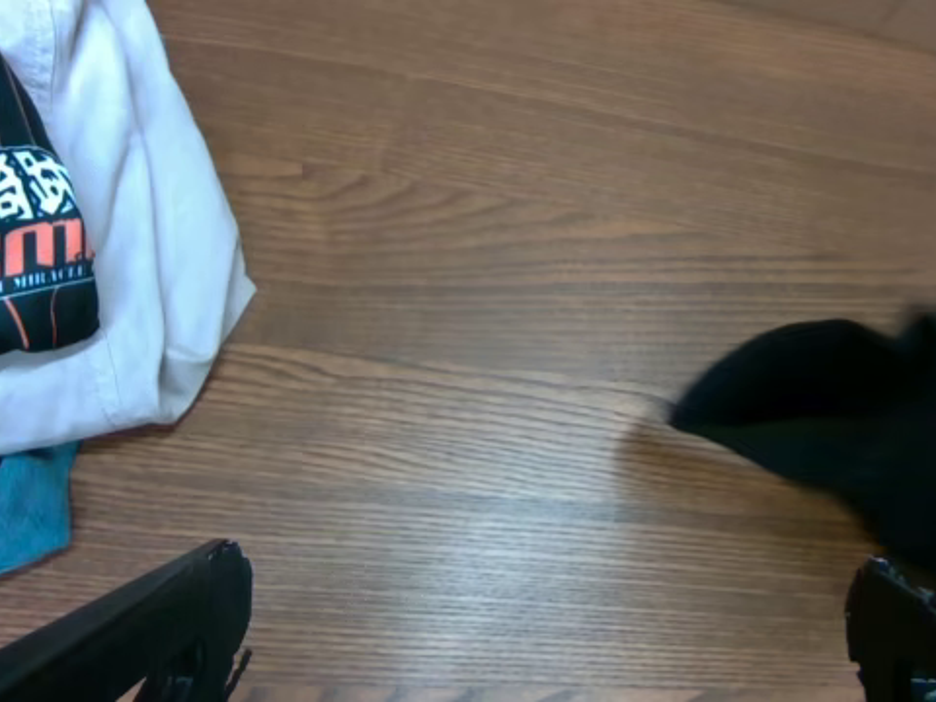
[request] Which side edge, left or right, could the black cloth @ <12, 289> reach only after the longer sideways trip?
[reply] right
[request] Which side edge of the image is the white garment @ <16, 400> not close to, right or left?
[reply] right
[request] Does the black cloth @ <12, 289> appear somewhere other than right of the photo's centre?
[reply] yes
